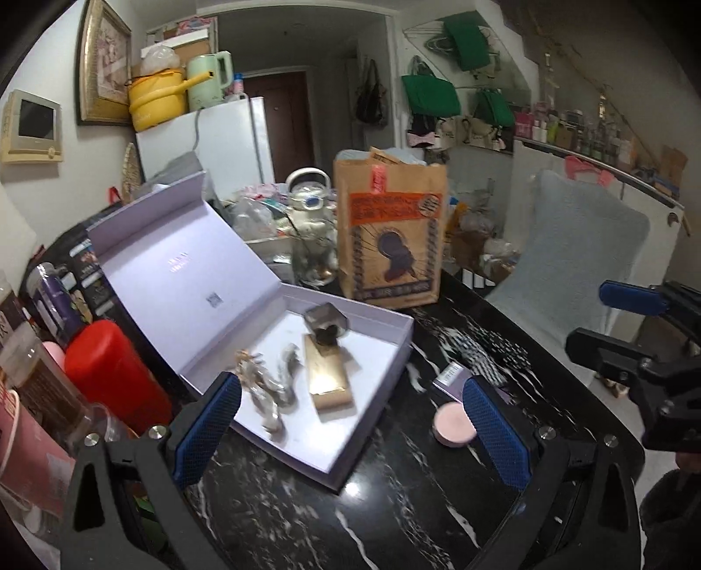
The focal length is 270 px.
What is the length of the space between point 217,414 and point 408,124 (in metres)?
2.109

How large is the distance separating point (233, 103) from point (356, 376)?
3.318ft

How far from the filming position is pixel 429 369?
0.340 m

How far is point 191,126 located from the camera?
702mm

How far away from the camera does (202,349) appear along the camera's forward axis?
1.023ft

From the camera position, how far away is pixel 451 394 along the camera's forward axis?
28.7cm

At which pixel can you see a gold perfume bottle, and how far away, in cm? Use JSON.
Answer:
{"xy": [327, 373], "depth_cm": 29.9}

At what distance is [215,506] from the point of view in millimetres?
197

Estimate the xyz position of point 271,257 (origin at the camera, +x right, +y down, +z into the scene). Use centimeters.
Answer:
(-14.1, -7.1, 47.2)

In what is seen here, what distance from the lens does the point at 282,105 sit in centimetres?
297.6

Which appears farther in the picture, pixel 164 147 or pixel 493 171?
pixel 493 171

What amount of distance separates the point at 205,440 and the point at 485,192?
2.411m

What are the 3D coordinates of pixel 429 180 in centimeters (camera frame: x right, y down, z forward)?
(10.8, -15.6, 32.8)

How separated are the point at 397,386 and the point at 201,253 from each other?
1.124ft

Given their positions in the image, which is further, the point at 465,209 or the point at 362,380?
the point at 465,209

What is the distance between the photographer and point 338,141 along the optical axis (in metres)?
2.985

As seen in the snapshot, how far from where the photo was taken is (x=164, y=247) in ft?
1.098

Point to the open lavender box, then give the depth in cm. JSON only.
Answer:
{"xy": [373, 408], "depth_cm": 26.5}
